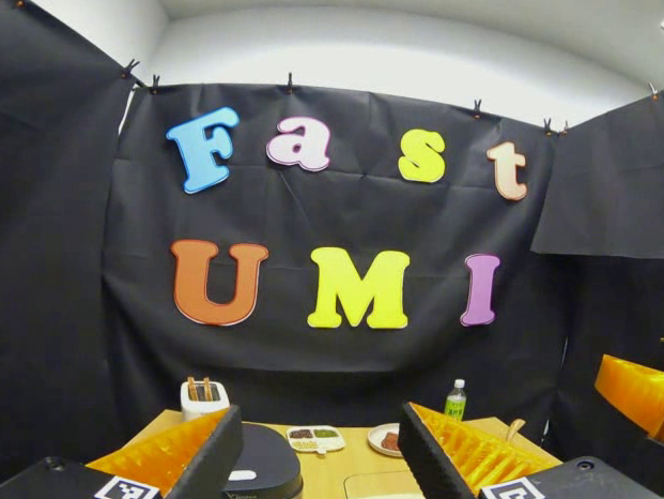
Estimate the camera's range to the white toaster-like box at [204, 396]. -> About 73.2 cm.
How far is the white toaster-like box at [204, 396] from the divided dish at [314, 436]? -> About 31.2 cm.
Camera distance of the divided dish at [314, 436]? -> About 77.6 cm.
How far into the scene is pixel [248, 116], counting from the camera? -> About 109.5 cm.
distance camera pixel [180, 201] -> About 103.6 cm.
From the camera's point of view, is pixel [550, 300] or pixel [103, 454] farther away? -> Pixel [550, 300].
